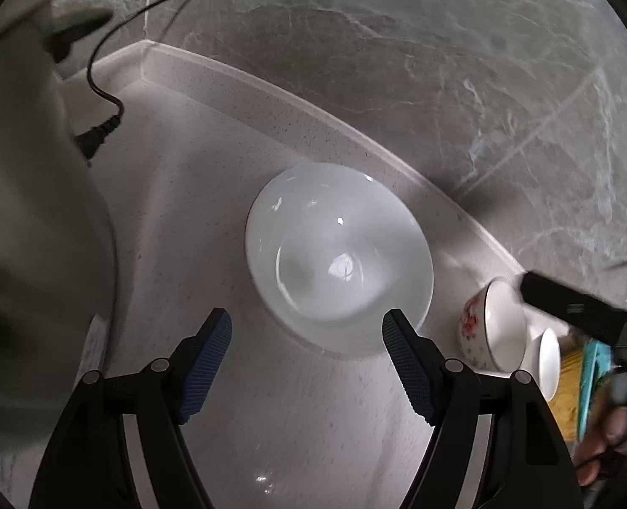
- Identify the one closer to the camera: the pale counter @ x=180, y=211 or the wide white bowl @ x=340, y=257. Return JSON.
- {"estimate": "pale counter"}
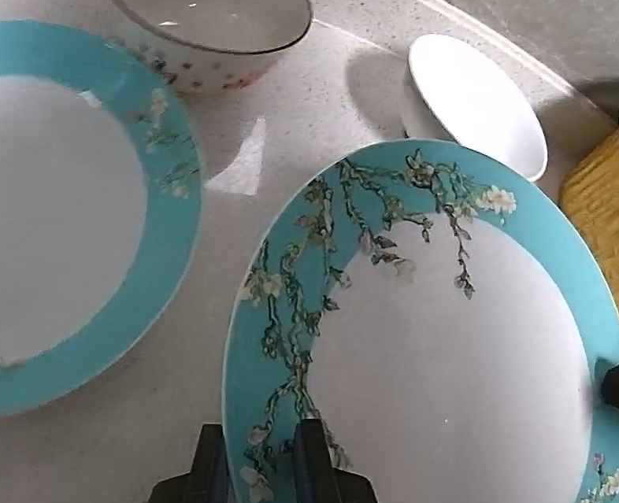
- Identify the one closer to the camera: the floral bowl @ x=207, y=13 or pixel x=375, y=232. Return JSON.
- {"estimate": "pixel x=375, y=232"}
